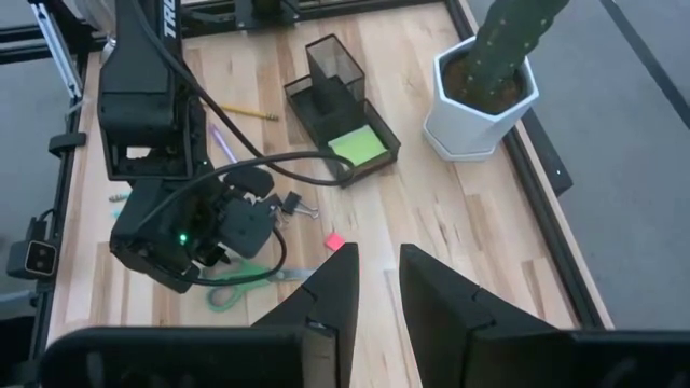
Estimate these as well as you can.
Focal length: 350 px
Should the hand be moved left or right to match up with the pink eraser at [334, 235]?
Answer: left
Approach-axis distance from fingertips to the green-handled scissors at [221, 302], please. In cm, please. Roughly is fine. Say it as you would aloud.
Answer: thirty-one centimetres
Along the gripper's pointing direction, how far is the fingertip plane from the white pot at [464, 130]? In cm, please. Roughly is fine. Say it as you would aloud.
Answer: thirty-nine centimetres
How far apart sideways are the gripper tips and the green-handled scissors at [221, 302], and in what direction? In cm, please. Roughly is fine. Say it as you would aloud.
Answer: left nineteen centimetres
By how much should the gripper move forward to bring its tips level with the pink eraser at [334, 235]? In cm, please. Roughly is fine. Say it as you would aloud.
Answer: thirty-eight centimetres
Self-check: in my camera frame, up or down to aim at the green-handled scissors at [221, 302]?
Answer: down
